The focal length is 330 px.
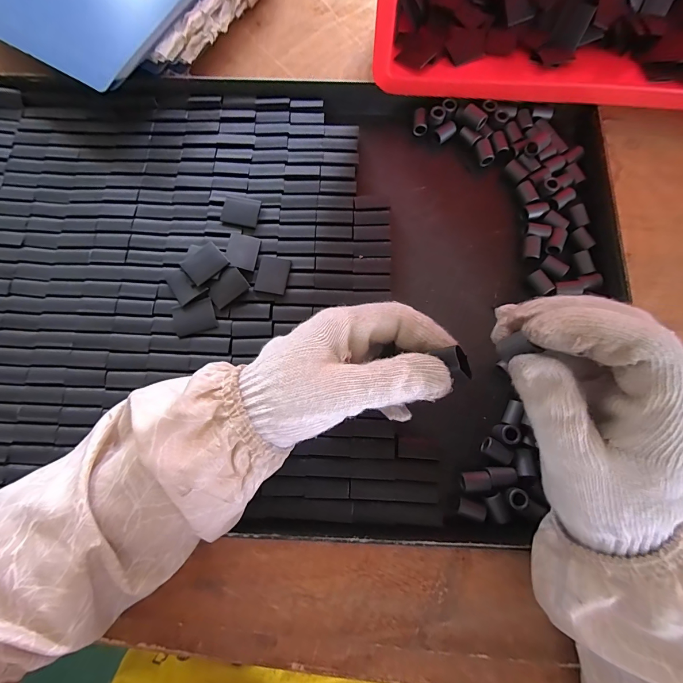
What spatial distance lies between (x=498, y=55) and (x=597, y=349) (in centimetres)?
31.6

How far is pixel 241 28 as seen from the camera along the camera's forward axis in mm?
362

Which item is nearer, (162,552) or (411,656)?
(162,552)

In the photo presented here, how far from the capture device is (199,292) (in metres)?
0.273

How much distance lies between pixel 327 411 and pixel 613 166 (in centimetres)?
36.9

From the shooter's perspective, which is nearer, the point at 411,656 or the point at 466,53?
the point at 411,656

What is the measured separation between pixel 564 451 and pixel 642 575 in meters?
0.072

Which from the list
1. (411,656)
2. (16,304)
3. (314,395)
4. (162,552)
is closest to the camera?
(314,395)

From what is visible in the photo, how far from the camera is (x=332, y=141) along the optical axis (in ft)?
1.012

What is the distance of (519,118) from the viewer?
317 mm

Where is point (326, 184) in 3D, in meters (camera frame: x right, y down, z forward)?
(-0.014, -0.142, 0.300)

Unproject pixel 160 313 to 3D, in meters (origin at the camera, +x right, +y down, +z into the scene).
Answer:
(-0.150, -0.023, 0.275)

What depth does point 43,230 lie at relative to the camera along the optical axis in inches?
11.66

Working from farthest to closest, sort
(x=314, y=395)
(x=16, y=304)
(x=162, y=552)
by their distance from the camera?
(x=16, y=304) > (x=162, y=552) > (x=314, y=395)

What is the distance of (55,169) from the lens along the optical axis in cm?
30.9

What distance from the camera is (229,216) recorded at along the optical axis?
292 millimetres

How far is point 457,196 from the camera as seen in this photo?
317 millimetres

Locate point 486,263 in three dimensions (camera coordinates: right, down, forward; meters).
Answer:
(0.130, -0.070, 0.299)

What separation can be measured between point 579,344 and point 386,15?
297 millimetres

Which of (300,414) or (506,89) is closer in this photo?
(300,414)

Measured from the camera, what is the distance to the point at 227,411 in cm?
17.2

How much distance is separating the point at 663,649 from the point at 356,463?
18.2cm

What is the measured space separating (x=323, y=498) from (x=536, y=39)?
17.41 inches
